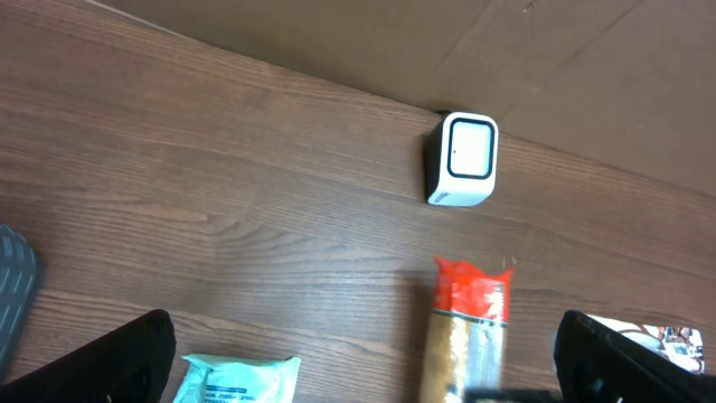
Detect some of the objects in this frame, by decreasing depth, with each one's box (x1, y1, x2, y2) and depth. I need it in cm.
1. white cube device: [424, 112, 499, 207]; 51.7 cm
2. red-capped clear package: [421, 257, 514, 403]; 41.9 cm
3. teal and white packet: [173, 354, 301, 403]; 40.2 cm

